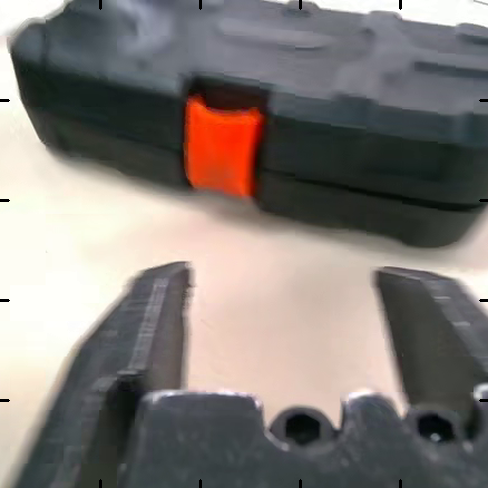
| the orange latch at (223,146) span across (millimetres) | 31 |
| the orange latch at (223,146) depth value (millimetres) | 182 |
